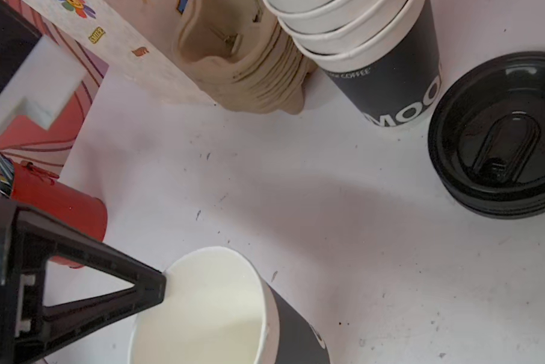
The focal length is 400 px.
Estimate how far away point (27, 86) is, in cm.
16.5
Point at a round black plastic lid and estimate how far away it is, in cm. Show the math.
Pixel: (518, 118)
Opposite edges: (517, 53), (517, 217)
Span in the image = 217 - 53 = 164 px
Actual span ≈ 9.6 cm
Depth = focal length × actual span / span in the image = 400 × 9.6 / 164 = 23.4 cm
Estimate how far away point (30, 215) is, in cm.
18.3
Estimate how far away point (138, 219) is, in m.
0.491
